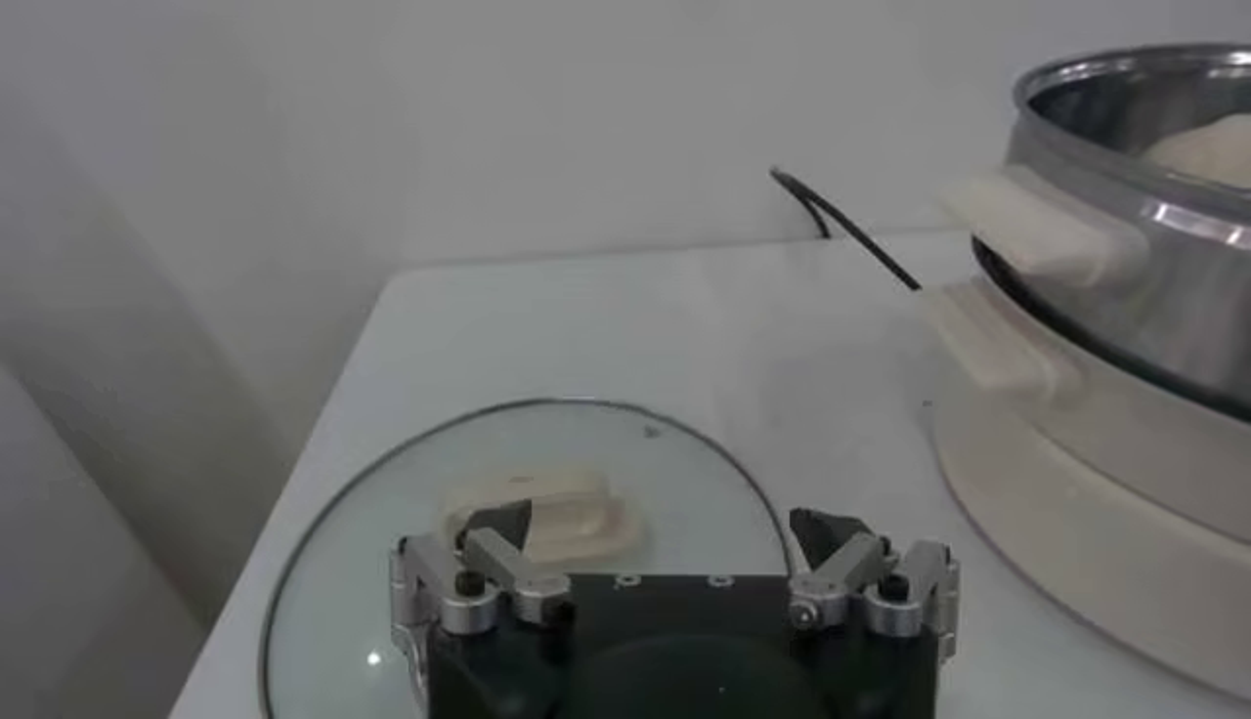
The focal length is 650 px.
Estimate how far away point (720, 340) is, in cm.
53.0
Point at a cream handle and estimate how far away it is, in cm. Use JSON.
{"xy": [1058, 239], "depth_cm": 24.1}
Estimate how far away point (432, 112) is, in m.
0.570
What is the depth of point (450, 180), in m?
0.606
